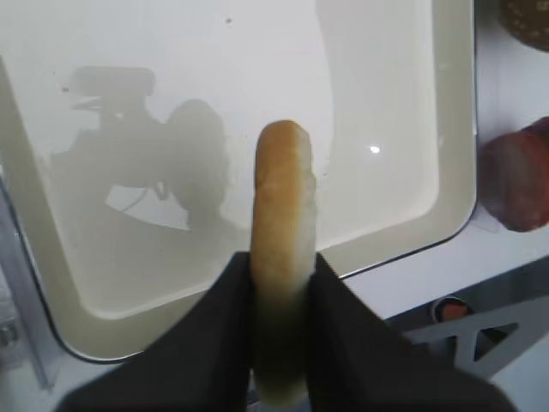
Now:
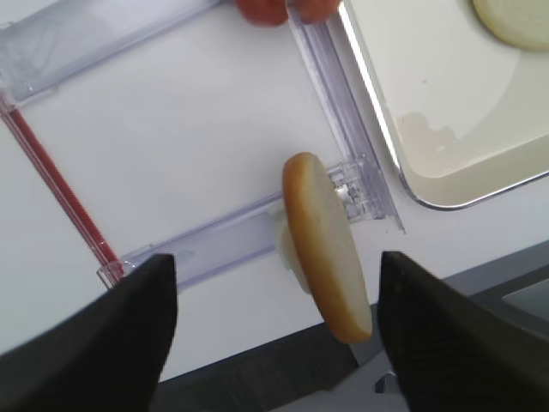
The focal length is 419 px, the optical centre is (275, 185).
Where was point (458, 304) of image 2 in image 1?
on the gripper
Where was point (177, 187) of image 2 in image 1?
out of view
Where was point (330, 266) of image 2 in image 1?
out of view
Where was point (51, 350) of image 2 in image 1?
on the gripper
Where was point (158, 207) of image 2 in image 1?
out of view
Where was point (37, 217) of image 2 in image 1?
out of view
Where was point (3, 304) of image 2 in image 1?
out of view
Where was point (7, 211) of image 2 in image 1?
out of view
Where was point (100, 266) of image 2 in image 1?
out of view
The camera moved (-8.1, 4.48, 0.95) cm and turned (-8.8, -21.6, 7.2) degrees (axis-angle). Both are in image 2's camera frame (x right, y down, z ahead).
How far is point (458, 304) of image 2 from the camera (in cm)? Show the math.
Same point in image 1: it moves with the camera, so can't triangulate
Depth by eye ≈ 8.7 cm
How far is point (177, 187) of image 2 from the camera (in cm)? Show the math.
Same point in image 1: out of view, so can't triangulate
Depth by eye ≈ 25.2 cm
